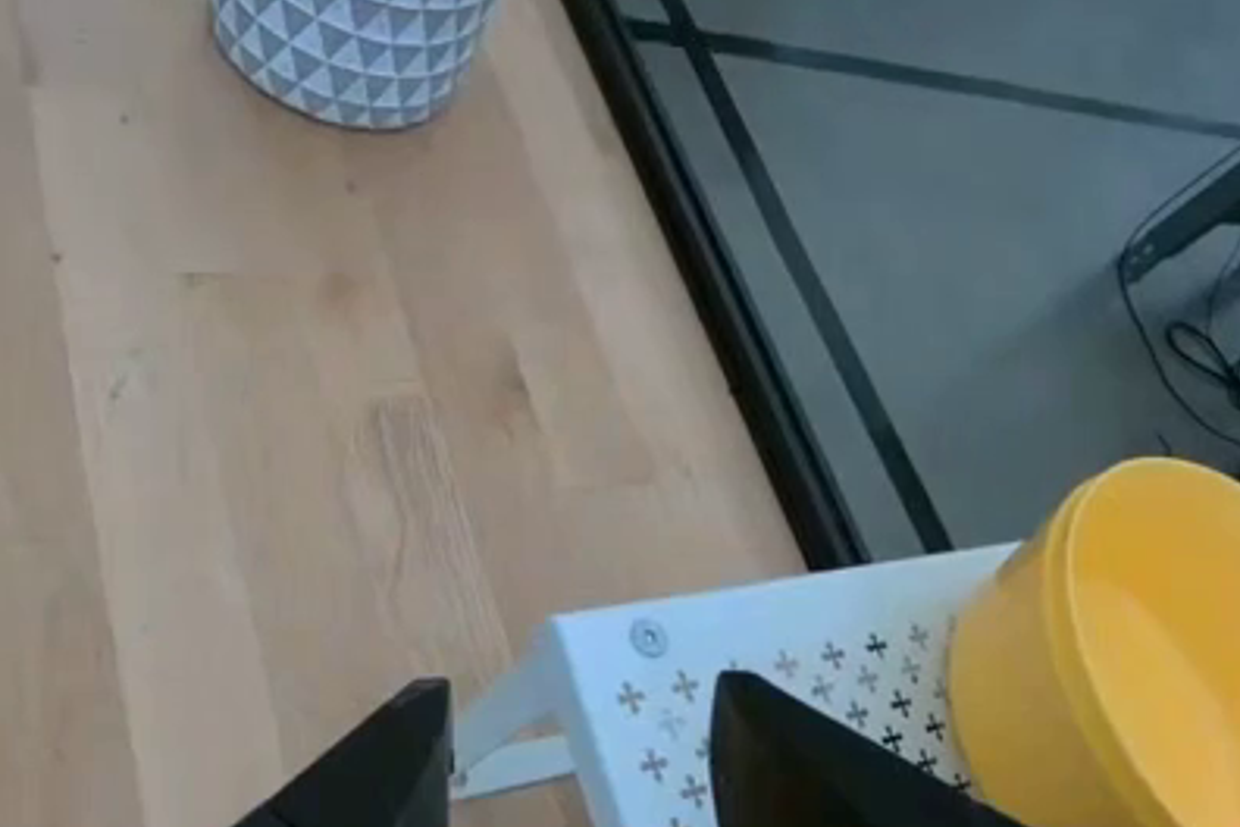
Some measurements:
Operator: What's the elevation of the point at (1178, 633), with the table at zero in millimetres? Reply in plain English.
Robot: It's 153 mm up.
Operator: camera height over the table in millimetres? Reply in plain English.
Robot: It's 332 mm up.
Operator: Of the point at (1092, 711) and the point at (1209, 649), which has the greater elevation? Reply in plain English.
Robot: It's the point at (1092, 711).
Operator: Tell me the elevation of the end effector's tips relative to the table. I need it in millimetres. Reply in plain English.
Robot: I'd estimate 238 mm.
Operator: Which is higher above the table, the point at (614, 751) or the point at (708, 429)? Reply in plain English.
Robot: It's the point at (614, 751).
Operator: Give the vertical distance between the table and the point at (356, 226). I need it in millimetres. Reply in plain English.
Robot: Its height is 0 mm.
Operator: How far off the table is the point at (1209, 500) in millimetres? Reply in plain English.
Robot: Its height is 186 mm.
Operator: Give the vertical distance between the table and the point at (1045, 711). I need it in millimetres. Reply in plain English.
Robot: Its height is 172 mm.
